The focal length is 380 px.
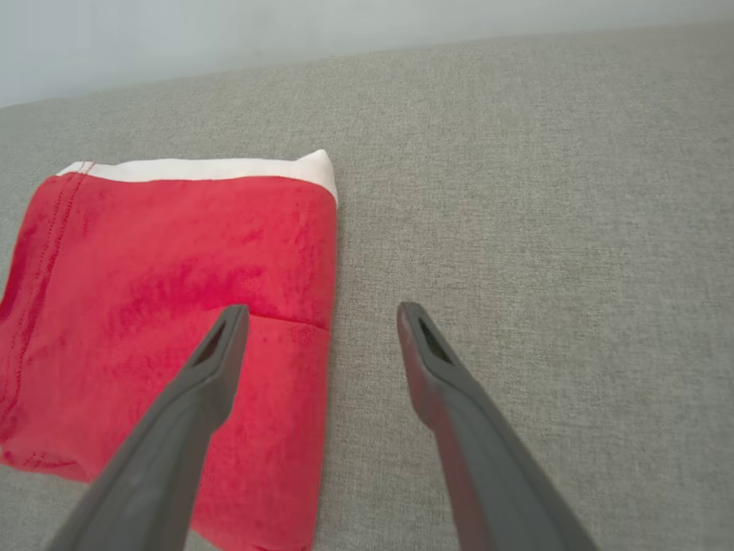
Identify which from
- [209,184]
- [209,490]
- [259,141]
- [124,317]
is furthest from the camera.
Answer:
[259,141]

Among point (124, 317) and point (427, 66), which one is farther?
point (427, 66)

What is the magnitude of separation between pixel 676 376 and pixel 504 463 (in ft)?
0.443

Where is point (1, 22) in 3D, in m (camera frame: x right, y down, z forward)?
(-0.469, -0.329, 0.447)

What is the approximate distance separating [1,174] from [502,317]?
409mm

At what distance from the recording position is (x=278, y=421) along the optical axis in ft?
0.460

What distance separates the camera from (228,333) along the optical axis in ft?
0.296

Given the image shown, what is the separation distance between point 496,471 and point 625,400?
4.80 inches

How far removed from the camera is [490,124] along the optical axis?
235mm

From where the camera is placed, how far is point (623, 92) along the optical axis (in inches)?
9.20

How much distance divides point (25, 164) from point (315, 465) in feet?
1.163

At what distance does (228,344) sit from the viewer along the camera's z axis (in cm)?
8.7

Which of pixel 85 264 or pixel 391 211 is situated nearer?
pixel 85 264

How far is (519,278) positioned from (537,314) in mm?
19

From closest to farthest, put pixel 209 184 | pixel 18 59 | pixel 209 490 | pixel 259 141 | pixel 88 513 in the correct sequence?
1. pixel 88 513
2. pixel 209 490
3. pixel 209 184
4. pixel 259 141
5. pixel 18 59

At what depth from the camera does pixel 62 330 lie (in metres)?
0.156

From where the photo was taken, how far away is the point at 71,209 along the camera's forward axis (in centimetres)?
17.7

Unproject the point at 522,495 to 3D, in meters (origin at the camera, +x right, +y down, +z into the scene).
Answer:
(0.025, 0.035, 0.059)

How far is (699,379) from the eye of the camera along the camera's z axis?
0.503 ft

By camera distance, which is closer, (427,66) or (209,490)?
(209,490)

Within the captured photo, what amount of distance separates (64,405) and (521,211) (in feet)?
0.762

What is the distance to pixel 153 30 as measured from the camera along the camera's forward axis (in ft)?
1.480

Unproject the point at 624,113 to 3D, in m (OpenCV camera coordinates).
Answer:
(0.144, -0.090, 0.225)
